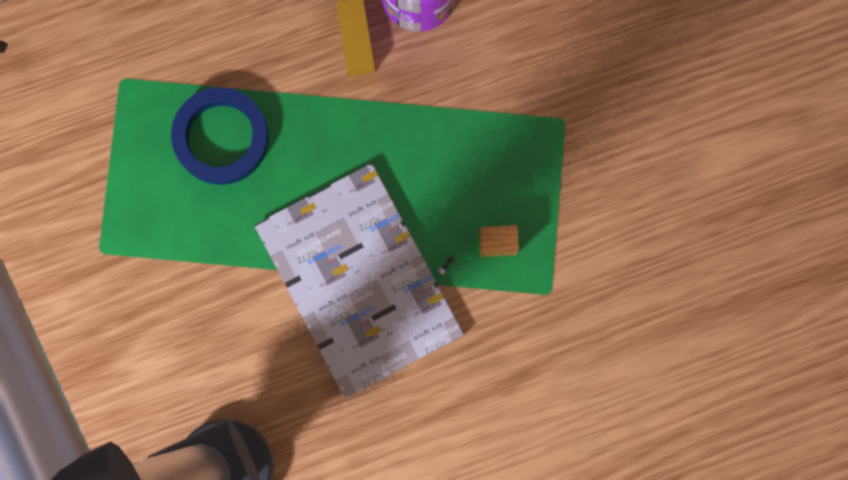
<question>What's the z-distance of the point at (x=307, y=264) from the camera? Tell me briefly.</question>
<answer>1.5 metres or so.</answer>
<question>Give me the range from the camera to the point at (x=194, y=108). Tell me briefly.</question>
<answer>Around 1.6 metres.</answer>
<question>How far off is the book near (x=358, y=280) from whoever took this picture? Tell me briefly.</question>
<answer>Roughly 1.5 metres.</answer>
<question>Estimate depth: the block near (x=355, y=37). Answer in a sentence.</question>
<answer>The camera is 1.6 metres from the block near (x=355, y=37).</answer>
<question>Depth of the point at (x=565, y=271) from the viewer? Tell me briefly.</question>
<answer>1.6 metres or so.</answer>
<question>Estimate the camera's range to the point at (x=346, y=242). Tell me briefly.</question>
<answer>Roughly 1.5 metres.</answer>
